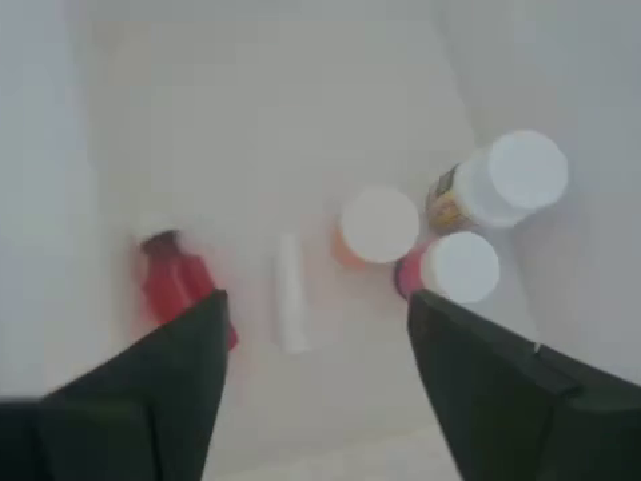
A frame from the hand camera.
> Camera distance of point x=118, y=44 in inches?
12.8
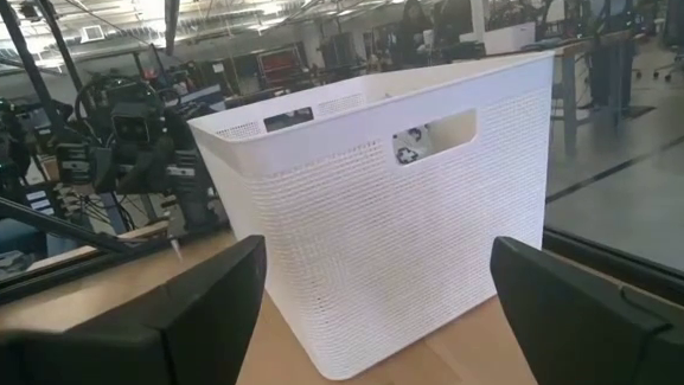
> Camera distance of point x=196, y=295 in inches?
2.8
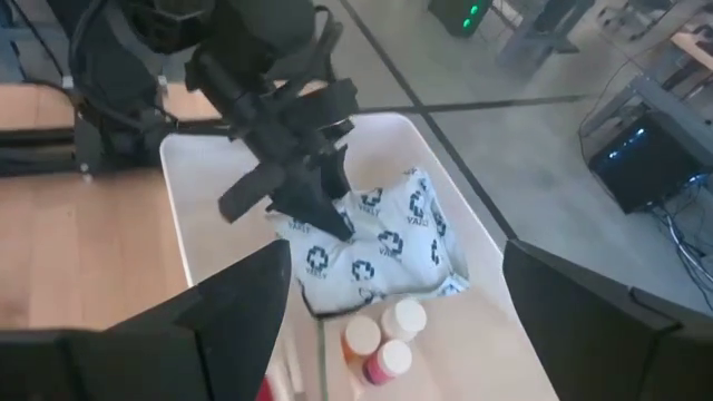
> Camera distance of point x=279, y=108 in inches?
11.6
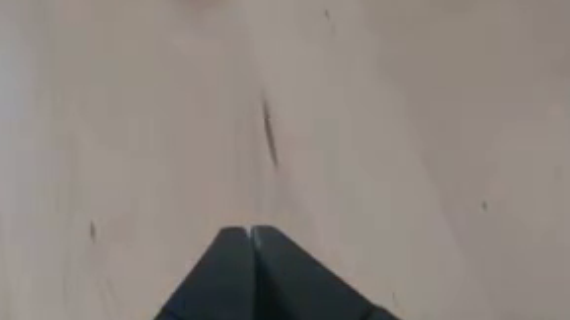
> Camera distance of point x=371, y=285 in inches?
9.0
